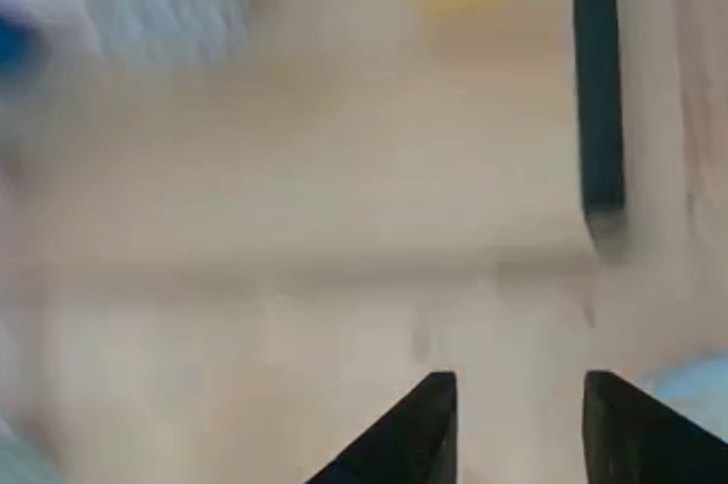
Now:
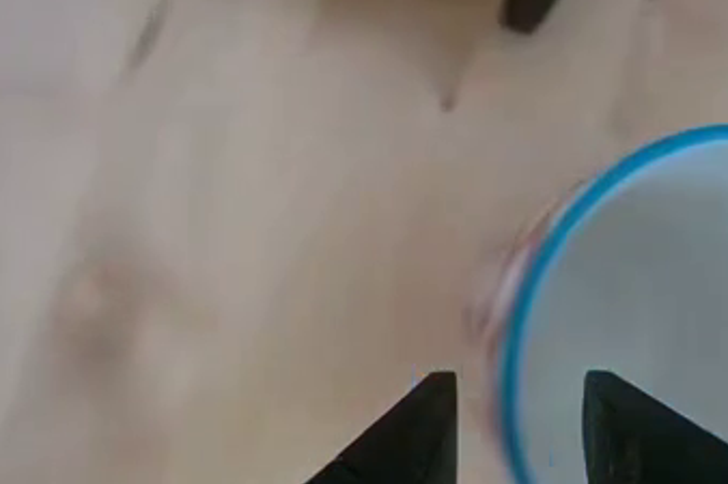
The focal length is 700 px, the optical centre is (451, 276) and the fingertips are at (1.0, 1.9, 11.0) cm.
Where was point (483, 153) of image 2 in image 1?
[623, 343]
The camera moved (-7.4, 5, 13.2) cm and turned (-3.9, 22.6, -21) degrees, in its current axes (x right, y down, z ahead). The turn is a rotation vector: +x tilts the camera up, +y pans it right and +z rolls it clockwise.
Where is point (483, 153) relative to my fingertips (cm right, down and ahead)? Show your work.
Match in image 1: (623, 343)
Lens distortion: small
Without the rotation = (623, 343) rotated by (3.9, -22.6, 21) degrees = (322, 301)
Parallax in x = 322 − 483 = -161 px
Pixels from centre = 322 − 451 = -129 px
Depth = (focal length × move right − pixels from centre × move ahead) / parallax = (700 × (-7.4) − (-129) × 13.2) / (-161) = (-5180 − (-1702.8)) / (-161) = -3477.2 / (-161) = 21.6 cm
Right of the camera = (x − centre x) × depth / focal length = (483 − 451) × 21.6 / 700 = 1.0 cm
Down from the camera = (y − centre y) × depth / focal length = (153 − 276) × 21.6 / 700 = -3.8 cm
From the fingertips = (right, down, depth) − fingertips = (1.0, -3.8, 21.6) − (1.0, 1.9, 11.0) = (0.0, -5.7, 10.6) cm
Between the fingers? no
